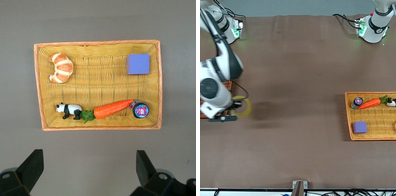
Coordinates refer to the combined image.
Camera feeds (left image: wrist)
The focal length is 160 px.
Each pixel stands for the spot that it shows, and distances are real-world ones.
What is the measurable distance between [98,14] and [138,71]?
0.244m

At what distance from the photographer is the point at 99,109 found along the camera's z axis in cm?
54.2

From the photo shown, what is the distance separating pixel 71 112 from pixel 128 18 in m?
0.374

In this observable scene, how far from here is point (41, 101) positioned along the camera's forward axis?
1.701 ft

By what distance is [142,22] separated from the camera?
0.537 metres

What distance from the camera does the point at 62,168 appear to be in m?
0.607

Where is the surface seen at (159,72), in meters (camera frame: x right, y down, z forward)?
(0.191, -0.078, 0.486)

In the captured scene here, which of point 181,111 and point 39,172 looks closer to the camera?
point 39,172

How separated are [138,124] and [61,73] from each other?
30.6cm

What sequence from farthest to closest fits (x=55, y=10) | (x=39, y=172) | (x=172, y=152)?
1. (x=172, y=152)
2. (x=55, y=10)
3. (x=39, y=172)

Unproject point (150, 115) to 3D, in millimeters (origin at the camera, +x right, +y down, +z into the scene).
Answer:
(179, 61, 537)

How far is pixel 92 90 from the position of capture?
1.850ft

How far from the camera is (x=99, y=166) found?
0.600 metres

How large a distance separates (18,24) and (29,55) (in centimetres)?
11.2

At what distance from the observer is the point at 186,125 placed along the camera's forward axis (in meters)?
0.571

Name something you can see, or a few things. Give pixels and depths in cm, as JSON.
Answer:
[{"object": "yellow-orange tray basket", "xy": [98, 83], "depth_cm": 56.1}]

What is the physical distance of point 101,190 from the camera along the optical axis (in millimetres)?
612

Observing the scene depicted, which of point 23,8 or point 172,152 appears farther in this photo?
point 172,152
